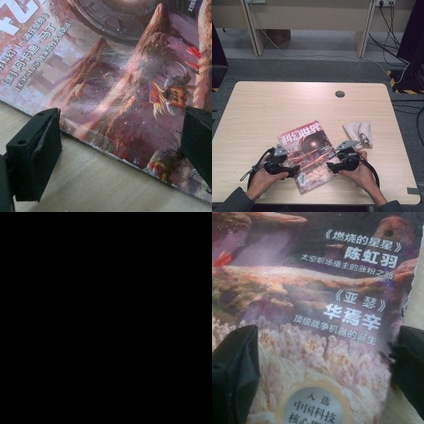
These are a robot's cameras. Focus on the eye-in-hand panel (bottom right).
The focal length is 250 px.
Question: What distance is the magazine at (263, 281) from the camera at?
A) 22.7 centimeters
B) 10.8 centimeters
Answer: B

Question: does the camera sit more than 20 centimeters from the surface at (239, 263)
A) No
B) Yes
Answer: A

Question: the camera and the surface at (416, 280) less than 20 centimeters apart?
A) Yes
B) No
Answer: A

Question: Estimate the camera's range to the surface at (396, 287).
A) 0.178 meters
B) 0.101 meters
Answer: B

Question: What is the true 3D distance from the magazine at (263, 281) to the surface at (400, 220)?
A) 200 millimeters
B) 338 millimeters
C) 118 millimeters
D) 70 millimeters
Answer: D

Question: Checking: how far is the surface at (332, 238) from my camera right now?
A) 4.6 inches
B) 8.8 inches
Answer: A

